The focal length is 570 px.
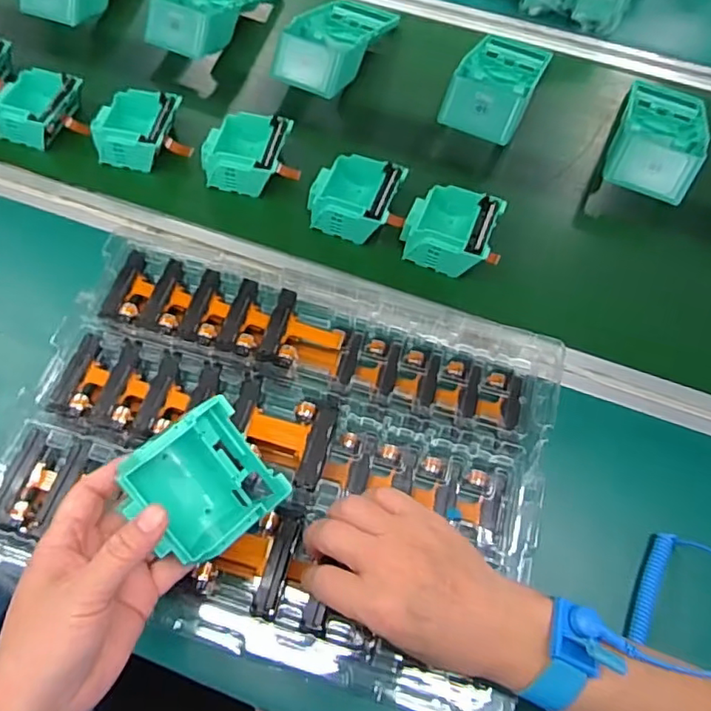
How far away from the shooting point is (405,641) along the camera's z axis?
0.985 ft

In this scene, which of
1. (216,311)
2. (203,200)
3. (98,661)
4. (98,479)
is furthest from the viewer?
(203,200)

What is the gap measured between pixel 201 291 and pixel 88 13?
17.65 inches

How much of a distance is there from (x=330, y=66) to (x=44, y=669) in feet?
1.917

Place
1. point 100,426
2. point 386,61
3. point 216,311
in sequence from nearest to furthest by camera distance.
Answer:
point 100,426 < point 216,311 < point 386,61

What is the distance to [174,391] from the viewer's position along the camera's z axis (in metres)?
0.423

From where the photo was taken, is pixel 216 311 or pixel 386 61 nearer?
pixel 216 311

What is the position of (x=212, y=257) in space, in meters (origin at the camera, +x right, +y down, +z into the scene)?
(-0.122, -0.084, 0.487)

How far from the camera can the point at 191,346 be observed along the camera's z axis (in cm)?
44.1

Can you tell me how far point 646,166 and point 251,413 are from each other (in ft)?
1.493

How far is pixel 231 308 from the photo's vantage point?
1.504 ft

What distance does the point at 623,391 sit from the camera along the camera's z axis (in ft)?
1.612

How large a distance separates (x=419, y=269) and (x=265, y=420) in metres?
0.221

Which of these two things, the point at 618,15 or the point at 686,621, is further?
the point at 618,15

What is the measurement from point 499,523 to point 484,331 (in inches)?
5.89

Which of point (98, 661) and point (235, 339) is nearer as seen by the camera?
point (98, 661)

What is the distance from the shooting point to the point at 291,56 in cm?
61.6

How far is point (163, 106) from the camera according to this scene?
0.584m

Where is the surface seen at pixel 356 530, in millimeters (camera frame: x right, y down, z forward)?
(0, 100, 326)

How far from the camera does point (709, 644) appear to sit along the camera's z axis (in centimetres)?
43.2

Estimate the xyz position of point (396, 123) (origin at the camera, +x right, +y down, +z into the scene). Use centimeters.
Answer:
(4.5, -25.7, 64.3)

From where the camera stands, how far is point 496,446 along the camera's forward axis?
0.431 meters

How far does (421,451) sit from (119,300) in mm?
269
